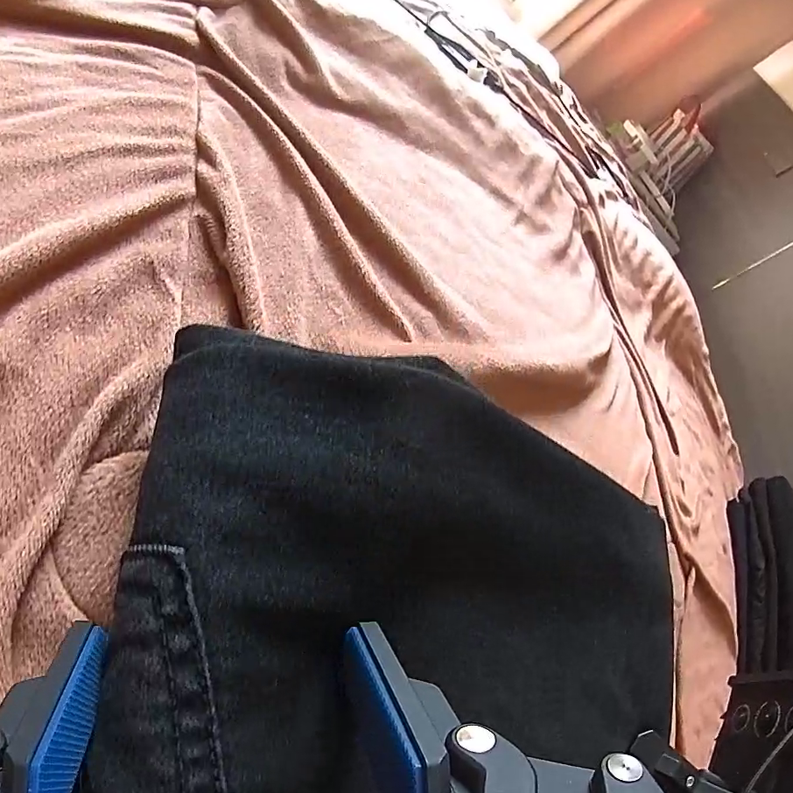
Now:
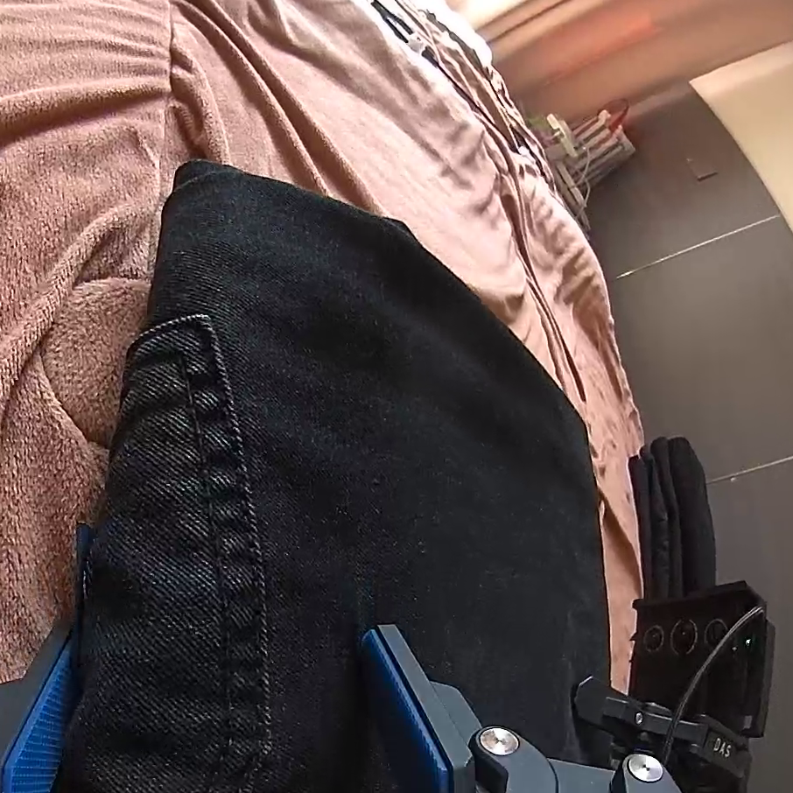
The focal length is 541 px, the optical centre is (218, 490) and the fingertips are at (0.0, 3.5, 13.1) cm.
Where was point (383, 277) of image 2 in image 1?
[405, 439]
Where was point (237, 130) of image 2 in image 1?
[273, 229]
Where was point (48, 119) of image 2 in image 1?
[51, 268]
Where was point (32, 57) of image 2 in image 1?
[37, 184]
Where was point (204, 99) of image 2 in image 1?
[227, 204]
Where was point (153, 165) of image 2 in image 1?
[173, 300]
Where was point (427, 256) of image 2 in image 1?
[462, 391]
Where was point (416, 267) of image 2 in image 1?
[449, 409]
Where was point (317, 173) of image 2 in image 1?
[366, 265]
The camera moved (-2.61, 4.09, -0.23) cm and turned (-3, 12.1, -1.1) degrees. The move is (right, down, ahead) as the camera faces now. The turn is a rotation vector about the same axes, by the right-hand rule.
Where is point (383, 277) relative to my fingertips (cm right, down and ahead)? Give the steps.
Same point in image 1: (405, 439)
Lens distortion: too large to triangulate
Depth by eye: about 13.7 cm
Right of the camera: about 4.6 cm
Down from the camera: about -5.9 cm
Offset = (right, down, depth) - fingertips = (4.6, -5.9, 13.7) - (0.0, 3.5, 13.1) = (4.6, -9.4, 0.6) cm
If I closed now, would that point be between the fingertips? no
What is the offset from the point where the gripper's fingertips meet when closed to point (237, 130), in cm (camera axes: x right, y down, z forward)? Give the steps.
Same point in image 1: (273, 229)
Lens distortion: significant, but it mostly cancels in the depth
Corrected for the turn = (273, 229) rotated by (3, -12.1, 1.1) degrees = (164, 193)
Shift in x = 164 - 237 = -73 px
Pixels from centre = 164 - 218 = -54 px
Depth = (focal length * move right - pixels from centre * move ahead) / shift = (541 * (-2.61) - (-54) * (-0.23)) / (-73) = (-1412.01 - 12.42) / (-73) = -1424.43 / (-73) = 19.5 cm
Right of the camera: about 0.8 cm
Down from the camera: about -15.5 cm
Offset = (right, down, depth) - fingertips = (0.8, -15.5, 19.5) - (0.0, 3.5, 13.1) = (0.8, -19.0, 6.4) cm
If I closed now, would that point be between the fingertips? no
